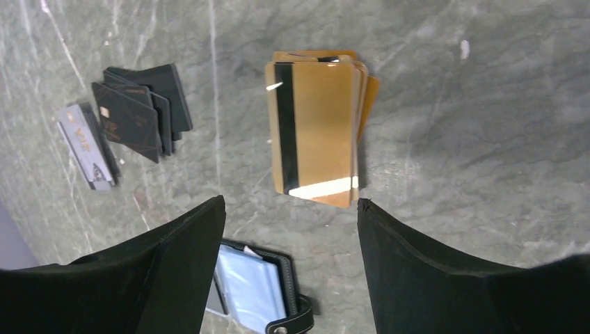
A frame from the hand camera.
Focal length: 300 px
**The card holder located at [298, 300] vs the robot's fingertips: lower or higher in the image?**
lower

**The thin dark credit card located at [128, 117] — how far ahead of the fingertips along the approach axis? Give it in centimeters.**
13

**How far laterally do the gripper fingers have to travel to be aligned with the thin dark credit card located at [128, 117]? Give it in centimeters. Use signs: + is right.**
-15

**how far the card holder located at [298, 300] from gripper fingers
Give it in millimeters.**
149

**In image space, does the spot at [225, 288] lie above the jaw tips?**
no

